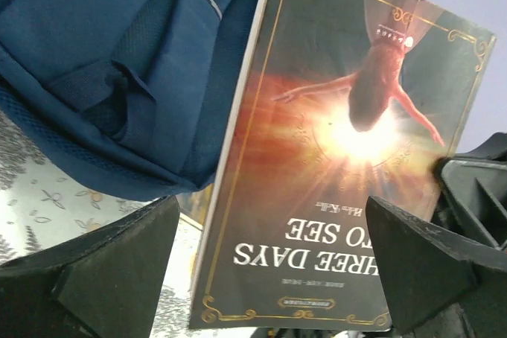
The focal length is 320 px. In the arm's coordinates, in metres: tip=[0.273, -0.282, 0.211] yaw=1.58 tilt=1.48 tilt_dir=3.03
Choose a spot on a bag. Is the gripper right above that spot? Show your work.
Bag: at (114, 53)
Where the gripper would land: (218, 217)
Gap right in the picture: about -0.045 m
Gap up in the picture: about 0.147 m
Picture right, in the arm's axes = (cos(yaw), sin(yaw)) = (cos(1.58), sin(1.58)) = (-0.009, 1.000)
Picture up, in the arm's axes = (-sin(yaw), cos(yaw)) = (-1.000, -0.009)
Move = gap right * picture right + gap up * picture up = -0.045 * (-0.009, 1.000) + 0.147 * (-1.000, -0.009) = (-0.147, -0.046) m
New position = tip + move = (0.273, -0.282) + (-0.147, -0.046) = (0.126, -0.328) m
Distance to move = sqrt((-0.147)^2 + (-0.046)^2) = 0.154 m
Lined up (within 0.02 m)? 0.154 >= 0.02, so no
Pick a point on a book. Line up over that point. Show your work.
Book: at (364, 64)
Where the gripper would land: (218, 217)
Gap right in the picture: about 0.011 m
Gap up in the picture: about 0.070 m
Picture right, in the arm's axes = (cos(yaw), sin(yaw)) = (cos(1.58), sin(1.58)) = (-0.009, 1.000)
Picture up, in the arm's axes = (-sin(yaw), cos(yaw)) = (-1.000, -0.009)
Move = gap right * picture right + gap up * picture up = 0.011 * (-0.009, 1.000) + 0.070 * (-1.000, -0.009) = (-0.070, 0.010) m
New position = tip + move = (0.273, -0.282) + (-0.070, 0.010) = (0.203, -0.272) m
Distance to move = sqrt((-0.070)^2 + 0.010^2) = 0.071 m
Lined up before the move (within 0.02 m)? 0.071 >= 0.02, so no
